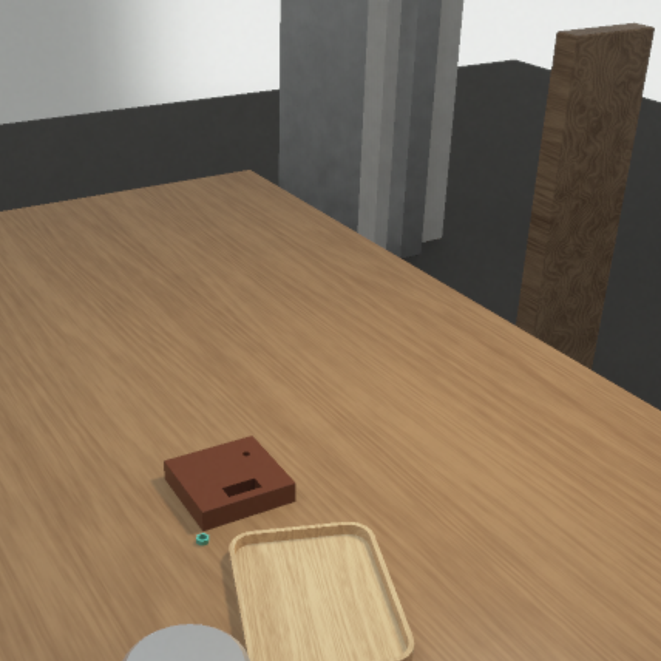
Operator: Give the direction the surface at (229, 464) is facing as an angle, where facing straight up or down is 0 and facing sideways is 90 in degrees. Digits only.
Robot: 0
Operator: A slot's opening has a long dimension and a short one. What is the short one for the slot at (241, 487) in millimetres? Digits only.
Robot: 14
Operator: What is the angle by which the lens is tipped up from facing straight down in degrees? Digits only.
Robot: 63
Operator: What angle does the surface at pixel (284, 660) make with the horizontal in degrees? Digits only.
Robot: 0
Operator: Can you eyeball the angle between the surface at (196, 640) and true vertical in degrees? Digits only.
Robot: 90
